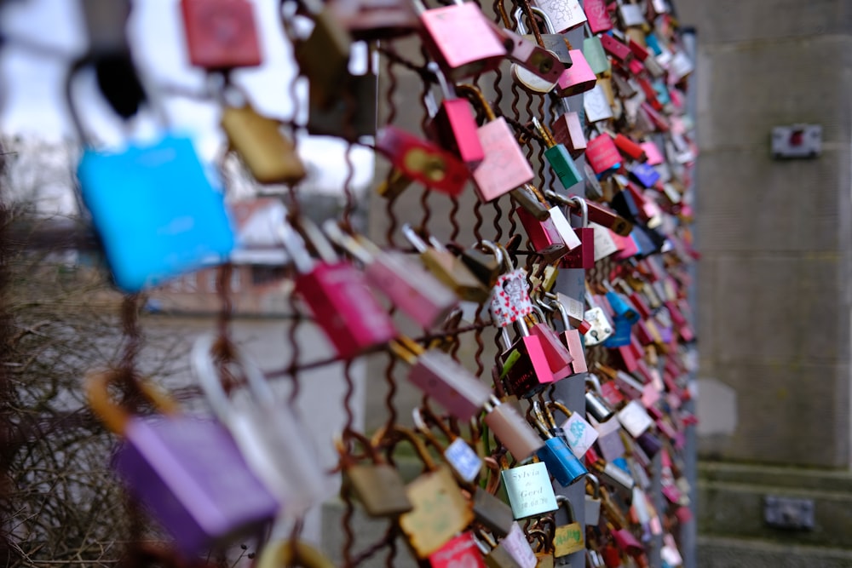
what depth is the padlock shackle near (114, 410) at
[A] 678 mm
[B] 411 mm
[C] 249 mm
B
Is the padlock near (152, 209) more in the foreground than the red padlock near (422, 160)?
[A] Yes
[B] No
A
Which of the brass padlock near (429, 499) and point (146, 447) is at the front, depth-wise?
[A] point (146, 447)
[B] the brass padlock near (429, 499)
A
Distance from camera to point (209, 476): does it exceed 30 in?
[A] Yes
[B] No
B
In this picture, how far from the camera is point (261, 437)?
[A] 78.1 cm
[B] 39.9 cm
B
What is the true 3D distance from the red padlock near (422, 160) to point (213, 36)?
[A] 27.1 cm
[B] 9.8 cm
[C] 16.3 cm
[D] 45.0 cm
B
